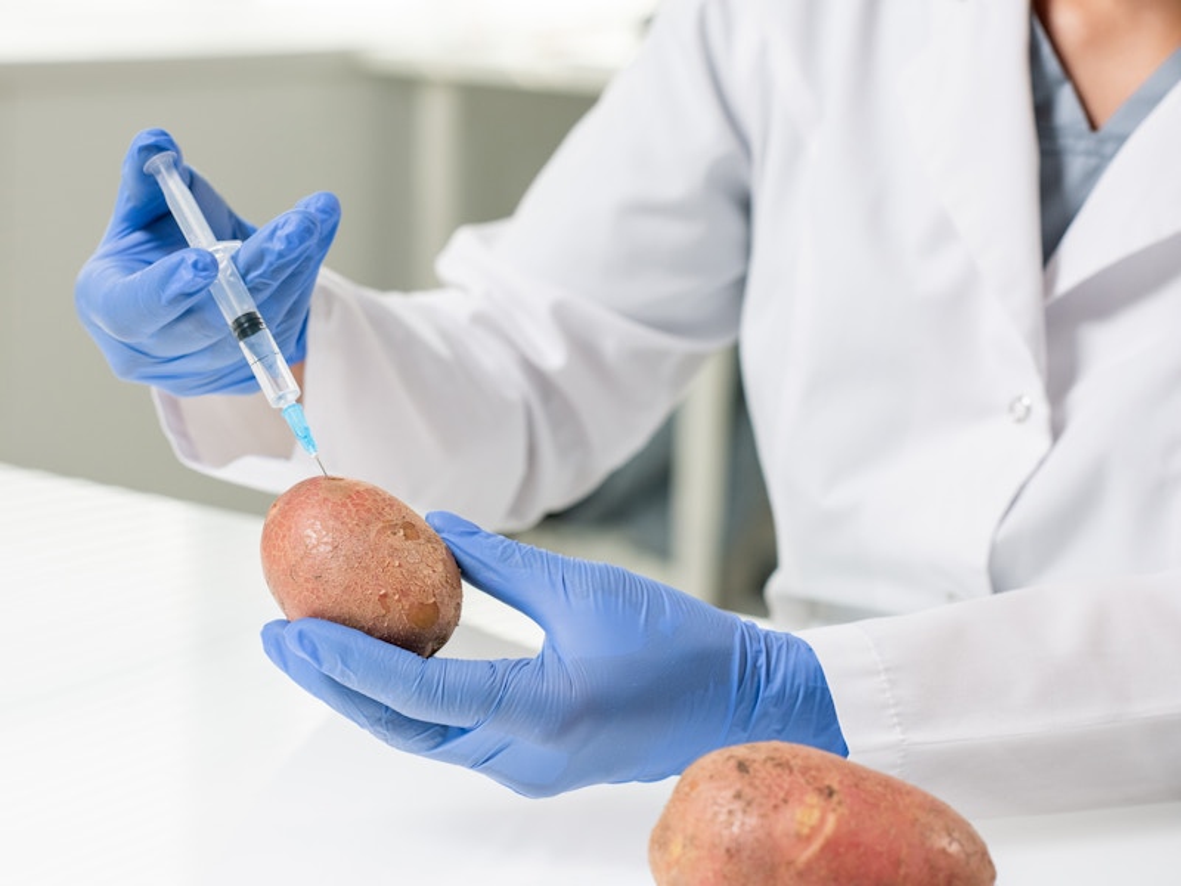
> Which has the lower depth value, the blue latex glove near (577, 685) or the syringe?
From the camera's viewpoint, the closer of the blue latex glove near (577, 685) and the syringe is the blue latex glove.
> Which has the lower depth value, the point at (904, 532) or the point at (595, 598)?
From the camera's viewpoint, the closer of the point at (904, 532) and the point at (595, 598) is the point at (595, 598).
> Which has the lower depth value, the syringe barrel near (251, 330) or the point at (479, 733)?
From the camera's viewpoint, the closer of the syringe barrel near (251, 330) and the point at (479, 733) is the point at (479, 733).
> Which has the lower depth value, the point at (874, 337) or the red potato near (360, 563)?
From the camera's viewpoint, the closer of the point at (874, 337) and the red potato near (360, 563) is the red potato near (360, 563).
